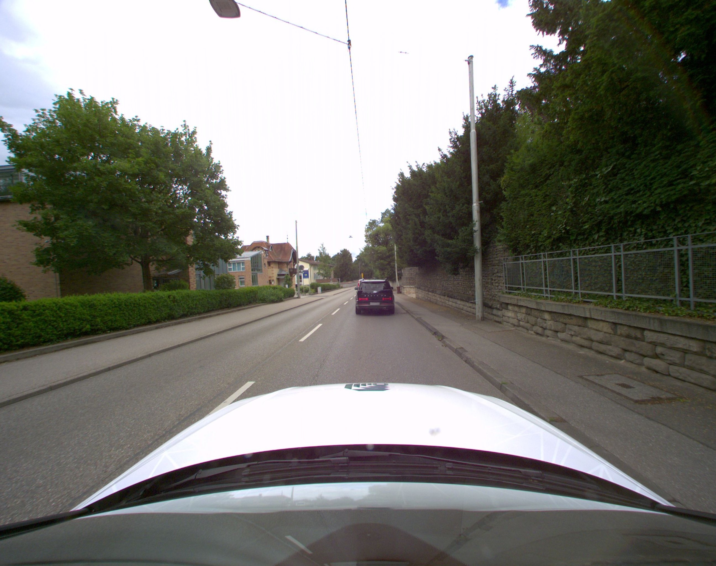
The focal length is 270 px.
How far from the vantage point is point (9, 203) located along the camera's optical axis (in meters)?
13.9

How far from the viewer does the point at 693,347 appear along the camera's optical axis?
3199mm

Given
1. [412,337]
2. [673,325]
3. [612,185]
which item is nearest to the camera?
[673,325]

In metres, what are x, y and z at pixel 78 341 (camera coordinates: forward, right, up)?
(7.73, -8.23, -1.70)

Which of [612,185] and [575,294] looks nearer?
[612,185]

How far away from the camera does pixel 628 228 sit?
421cm

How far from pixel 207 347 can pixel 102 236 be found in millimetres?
9219

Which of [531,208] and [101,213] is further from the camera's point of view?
[101,213]

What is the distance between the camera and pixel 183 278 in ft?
69.0

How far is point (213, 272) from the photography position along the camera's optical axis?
15.6 metres

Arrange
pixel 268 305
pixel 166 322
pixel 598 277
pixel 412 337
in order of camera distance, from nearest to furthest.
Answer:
pixel 598 277, pixel 412 337, pixel 166 322, pixel 268 305

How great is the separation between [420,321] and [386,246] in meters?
35.1

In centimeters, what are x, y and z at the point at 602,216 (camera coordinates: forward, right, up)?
(449, 401, 108)

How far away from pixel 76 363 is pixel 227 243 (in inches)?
407

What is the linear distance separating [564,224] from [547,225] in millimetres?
436

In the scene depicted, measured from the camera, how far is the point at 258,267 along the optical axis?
46.1 meters

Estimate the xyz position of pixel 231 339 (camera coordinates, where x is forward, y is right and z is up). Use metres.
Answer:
(8.11, -3.98, -1.74)

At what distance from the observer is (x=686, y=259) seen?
11.4 ft

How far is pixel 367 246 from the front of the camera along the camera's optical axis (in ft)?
149

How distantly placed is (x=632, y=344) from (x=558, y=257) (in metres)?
2.14

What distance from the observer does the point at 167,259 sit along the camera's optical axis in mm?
17240

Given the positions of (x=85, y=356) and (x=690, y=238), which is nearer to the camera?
(x=690, y=238)

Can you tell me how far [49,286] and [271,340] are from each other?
1536 centimetres
